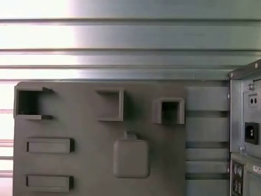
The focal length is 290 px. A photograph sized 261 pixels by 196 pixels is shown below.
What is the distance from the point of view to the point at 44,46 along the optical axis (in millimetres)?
382

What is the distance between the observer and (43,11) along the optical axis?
0.385m

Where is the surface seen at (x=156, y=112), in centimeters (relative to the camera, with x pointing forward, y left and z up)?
(33.6, -3.0, -1.7)

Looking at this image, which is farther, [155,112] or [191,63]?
[191,63]

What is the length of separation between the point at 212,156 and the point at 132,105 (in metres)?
0.122

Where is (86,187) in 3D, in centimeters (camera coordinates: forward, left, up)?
(36.4, 5.5, -11.3)

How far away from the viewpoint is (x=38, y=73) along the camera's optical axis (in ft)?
1.247

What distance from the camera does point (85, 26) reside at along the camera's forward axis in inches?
15.09

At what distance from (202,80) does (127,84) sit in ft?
0.319

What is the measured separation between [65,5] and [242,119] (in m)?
0.270

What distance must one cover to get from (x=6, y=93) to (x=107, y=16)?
16.6 cm

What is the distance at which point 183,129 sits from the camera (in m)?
0.370

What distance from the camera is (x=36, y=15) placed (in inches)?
15.14

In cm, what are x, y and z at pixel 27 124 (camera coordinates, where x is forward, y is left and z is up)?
(36.9, 13.1, -3.3)

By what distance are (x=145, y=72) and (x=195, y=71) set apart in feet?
0.209

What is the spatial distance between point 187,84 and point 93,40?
0.444ft

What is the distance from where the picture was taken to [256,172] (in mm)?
288

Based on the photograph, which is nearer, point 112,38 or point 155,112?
point 155,112

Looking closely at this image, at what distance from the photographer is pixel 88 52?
38.2 centimetres

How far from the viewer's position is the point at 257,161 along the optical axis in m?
0.302

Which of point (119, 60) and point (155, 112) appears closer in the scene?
point (155, 112)
